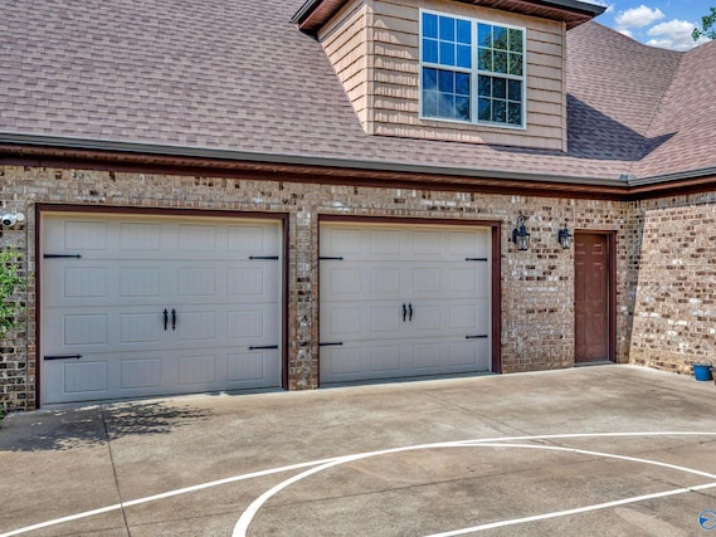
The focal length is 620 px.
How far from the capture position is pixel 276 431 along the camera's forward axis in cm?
654

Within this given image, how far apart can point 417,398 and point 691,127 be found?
7.09 metres

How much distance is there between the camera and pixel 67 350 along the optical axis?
7810 millimetres

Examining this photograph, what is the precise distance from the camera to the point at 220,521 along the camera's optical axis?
13.8 feet

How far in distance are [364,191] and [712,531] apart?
6.25 metres

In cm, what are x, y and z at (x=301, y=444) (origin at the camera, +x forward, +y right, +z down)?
(605, -55, 172)

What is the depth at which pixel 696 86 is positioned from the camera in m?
12.1

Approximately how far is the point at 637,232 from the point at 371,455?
7.29 m

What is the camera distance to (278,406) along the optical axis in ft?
25.3

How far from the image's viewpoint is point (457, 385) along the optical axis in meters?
9.03

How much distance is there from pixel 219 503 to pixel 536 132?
837 centimetres

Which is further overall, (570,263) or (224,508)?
(570,263)

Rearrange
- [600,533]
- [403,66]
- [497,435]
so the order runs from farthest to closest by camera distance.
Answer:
1. [403,66]
2. [497,435]
3. [600,533]

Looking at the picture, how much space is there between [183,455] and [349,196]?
4.54 m

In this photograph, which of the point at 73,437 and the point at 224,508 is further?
the point at 73,437

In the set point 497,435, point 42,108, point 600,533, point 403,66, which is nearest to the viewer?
point 600,533

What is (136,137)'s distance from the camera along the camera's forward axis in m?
7.86

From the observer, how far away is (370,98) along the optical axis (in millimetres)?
9568

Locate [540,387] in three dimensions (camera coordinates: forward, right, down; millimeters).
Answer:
(8793, 2605, 1707)

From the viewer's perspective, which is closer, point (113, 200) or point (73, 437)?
point (73, 437)

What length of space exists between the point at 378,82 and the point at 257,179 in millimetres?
2594

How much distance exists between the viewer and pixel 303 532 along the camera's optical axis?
13.3 ft

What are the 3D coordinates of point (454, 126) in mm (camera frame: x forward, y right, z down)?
(10075, 1581, -2318)
